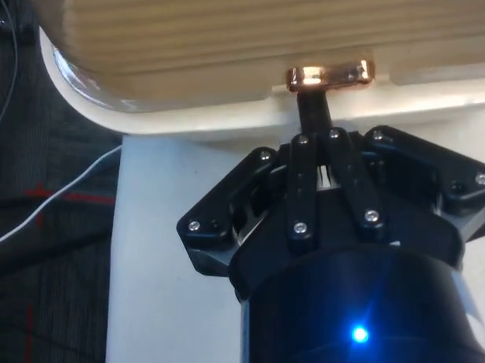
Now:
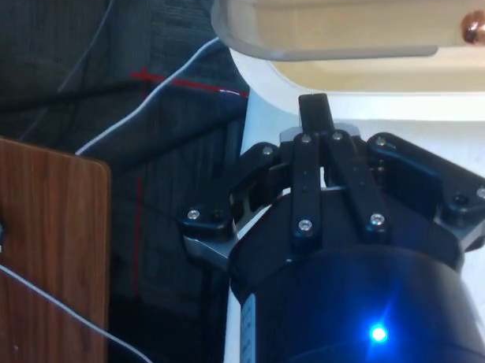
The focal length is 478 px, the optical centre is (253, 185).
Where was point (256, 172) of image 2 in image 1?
moved
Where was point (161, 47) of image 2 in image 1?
[58, 163]
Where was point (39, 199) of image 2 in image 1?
out of view
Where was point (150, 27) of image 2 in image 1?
[47, 143]
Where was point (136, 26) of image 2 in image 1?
[32, 143]
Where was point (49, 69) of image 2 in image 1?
out of view
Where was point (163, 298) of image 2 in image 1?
out of view
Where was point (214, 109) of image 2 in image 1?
hidden
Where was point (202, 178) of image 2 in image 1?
[102, 299]
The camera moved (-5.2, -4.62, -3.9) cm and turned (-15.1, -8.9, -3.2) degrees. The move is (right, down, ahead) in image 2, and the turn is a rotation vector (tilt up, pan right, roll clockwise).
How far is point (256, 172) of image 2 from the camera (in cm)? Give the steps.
In image 1: it moved, so can't triangulate
Estimated depth ≈ 17.8 cm
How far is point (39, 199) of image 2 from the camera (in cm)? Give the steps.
In image 1: out of view, so can't triangulate
Estimated depth ≈ 66.9 cm
